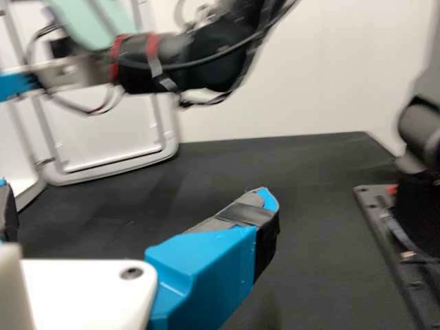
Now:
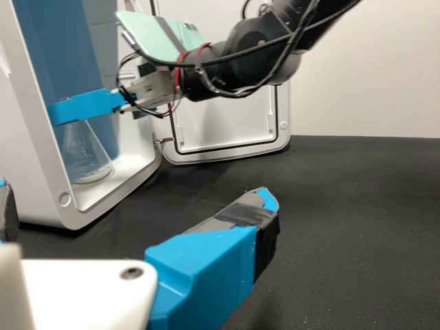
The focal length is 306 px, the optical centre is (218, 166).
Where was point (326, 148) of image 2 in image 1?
[209, 152]
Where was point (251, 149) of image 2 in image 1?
[138, 161]
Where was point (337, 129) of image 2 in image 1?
[220, 134]
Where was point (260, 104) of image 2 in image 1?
[141, 117]
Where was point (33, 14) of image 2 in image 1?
out of view
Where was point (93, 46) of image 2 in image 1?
out of view
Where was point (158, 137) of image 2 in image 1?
[39, 159]
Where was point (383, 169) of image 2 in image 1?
[249, 167]
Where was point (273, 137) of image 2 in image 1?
[161, 147]
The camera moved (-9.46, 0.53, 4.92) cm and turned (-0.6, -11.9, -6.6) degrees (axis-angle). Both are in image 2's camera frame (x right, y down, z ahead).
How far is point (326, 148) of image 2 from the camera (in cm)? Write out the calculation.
Same point in image 1: (209, 152)
Lens distortion: small
Without the rotation = (209, 152) rotated by (0.6, 11.9, 6.6) degrees = (275, 151)
Shift in x = 275 − 326 = -51 px
Pixels from centre = 275 − 218 = 57 px
Depth = (focal length × move right − pixels from centre × move ahead) ÷ shift = (306 × (-9.46) − 57 × 4.92) ÷ (-51) = (-2894.76 − 280.44) ÷ (-51) = -3175.2 ÷ (-51) = 62.3 cm
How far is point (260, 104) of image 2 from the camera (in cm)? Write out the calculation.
Same point in image 1: (141, 117)
Lens distortion: small
Without the rotation = (141, 117) rotated by (0.6, 11.9, 6.6) degrees = (212, 110)
Shift in x = 212 − 260 = -48 px
Pixels from centre = 212 − 218 = -6 px
Depth = (focal length × move right − pixels from centre × move ahead) ÷ shift = (306 × (-9.46) − (-6) × 4.92) ÷ (-48) = (-2894.76 − (-29.52)) ÷ (-48) = -2865.24 ÷ (-48) = 59.7 cm
